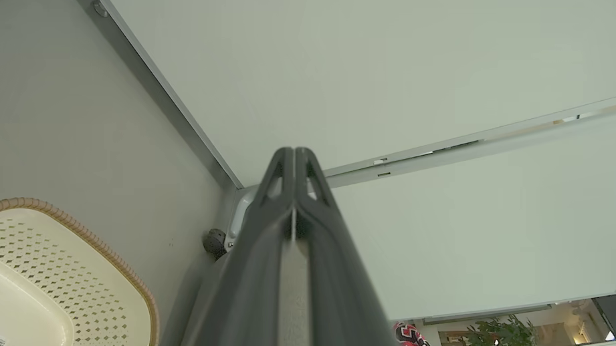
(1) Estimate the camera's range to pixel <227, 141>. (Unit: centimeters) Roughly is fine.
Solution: Looks like 85 cm.
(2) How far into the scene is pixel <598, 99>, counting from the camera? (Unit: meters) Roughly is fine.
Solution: Somewhere near 0.74 m.
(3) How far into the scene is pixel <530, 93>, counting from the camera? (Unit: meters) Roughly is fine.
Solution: 0.74 m from the camera.
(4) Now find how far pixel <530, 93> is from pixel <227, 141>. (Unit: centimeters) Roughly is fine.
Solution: Straight line: 72 cm.
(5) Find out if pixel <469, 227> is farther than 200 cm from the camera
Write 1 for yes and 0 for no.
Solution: 0
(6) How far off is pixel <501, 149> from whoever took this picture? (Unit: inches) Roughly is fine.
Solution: Its depth is about 34 in.
